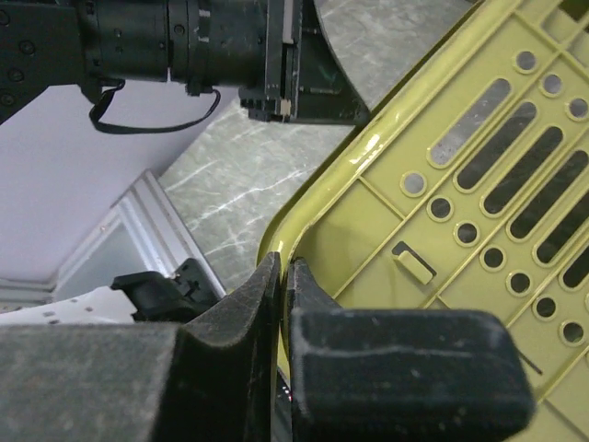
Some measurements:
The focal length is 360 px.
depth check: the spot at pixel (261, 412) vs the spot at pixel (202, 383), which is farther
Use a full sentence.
Measured from the camera, the farther of the spot at pixel (261, 412) and the spot at pixel (202, 383) is the spot at pixel (261, 412).
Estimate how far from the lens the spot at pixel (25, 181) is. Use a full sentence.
The spot at pixel (25, 181) lies at roughly 50.2cm from the camera.
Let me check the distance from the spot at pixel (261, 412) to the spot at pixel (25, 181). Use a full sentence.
Taking depth into account, the spot at pixel (261, 412) and the spot at pixel (25, 181) are 58.6cm apart.
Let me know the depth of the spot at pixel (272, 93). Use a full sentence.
The spot at pixel (272, 93) lies at roughly 22.9cm from the camera.
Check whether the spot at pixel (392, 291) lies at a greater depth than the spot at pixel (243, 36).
no
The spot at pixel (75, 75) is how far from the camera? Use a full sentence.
Measured from the camera, the spot at pixel (75, 75) is 18.2cm away.
